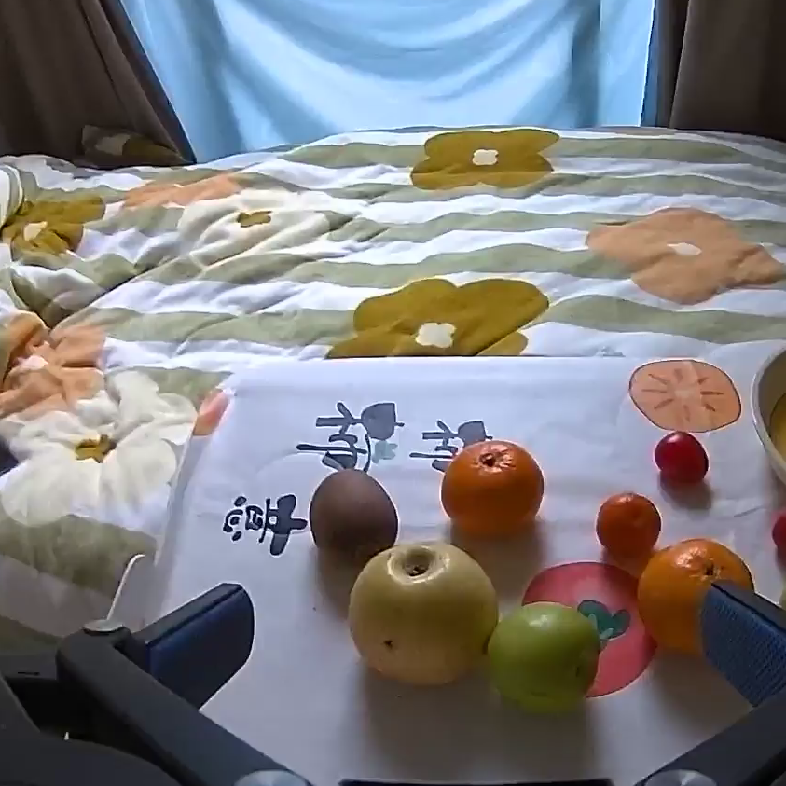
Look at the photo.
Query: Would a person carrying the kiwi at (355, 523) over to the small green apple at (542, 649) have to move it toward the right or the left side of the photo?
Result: right
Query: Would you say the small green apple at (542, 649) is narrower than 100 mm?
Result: Yes.
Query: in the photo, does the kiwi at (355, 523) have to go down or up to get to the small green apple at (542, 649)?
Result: down
